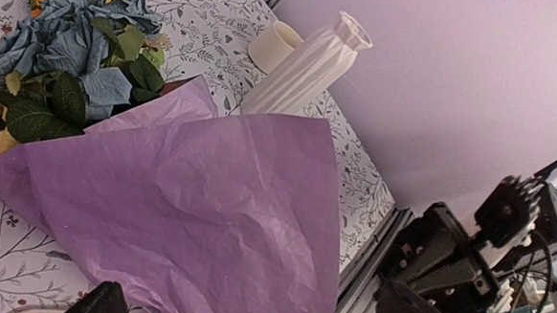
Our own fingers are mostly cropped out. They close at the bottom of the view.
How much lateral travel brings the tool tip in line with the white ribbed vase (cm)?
8.1 centimetres to the right

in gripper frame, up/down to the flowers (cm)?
4.7 centimetres up

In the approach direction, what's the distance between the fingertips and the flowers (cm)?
About 17.3 centimetres

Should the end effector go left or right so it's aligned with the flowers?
Left

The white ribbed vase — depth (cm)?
About 46.9 centimetres

